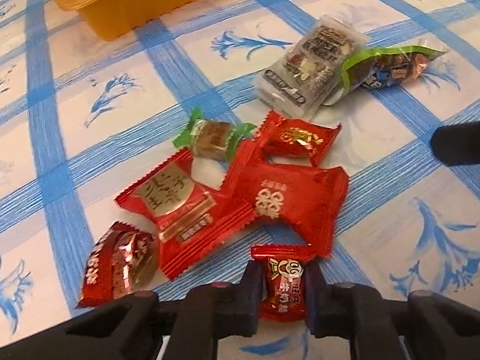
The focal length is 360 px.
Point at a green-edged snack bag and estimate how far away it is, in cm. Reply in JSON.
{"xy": [216, 140], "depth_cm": 20.4}
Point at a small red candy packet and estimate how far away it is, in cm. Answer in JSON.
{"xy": [284, 260], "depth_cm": 14.7}
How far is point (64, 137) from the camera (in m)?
0.222
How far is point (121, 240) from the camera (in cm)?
15.1
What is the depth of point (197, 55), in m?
0.271
